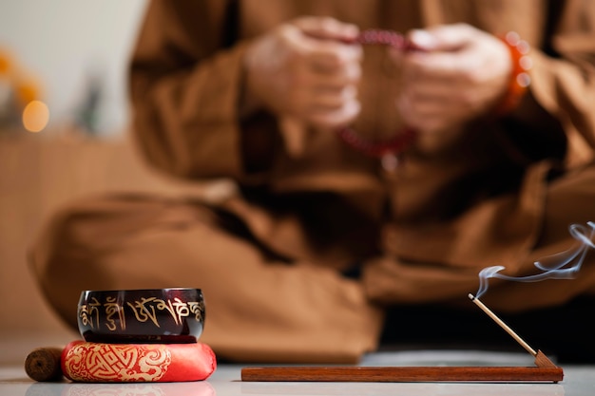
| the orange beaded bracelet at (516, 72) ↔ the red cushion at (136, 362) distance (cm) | 53.1 |
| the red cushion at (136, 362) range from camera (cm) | 95.0 |
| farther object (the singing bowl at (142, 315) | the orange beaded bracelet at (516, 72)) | orange beaded bracelet |
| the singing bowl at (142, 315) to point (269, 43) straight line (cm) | 43.9 |
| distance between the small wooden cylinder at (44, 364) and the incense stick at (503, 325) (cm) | 34.3 |
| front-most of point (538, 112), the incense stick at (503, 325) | incense stick at (503, 325) |
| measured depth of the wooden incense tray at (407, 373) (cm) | 92.8 |
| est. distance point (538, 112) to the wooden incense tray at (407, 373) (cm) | 46.2 |
